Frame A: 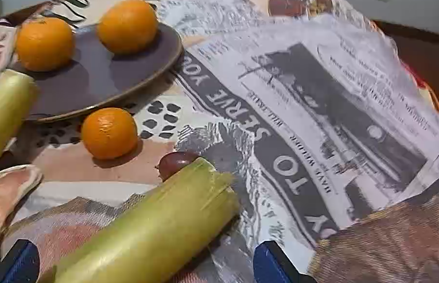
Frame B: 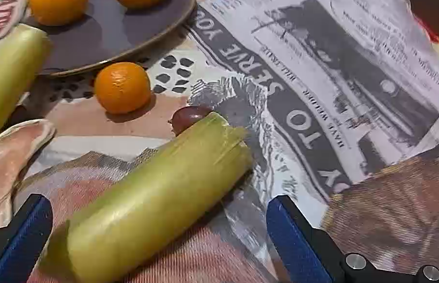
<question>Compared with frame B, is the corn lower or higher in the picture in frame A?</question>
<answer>lower</answer>
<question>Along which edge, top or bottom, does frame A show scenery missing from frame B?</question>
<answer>top</answer>
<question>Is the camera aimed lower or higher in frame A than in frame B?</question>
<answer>higher</answer>
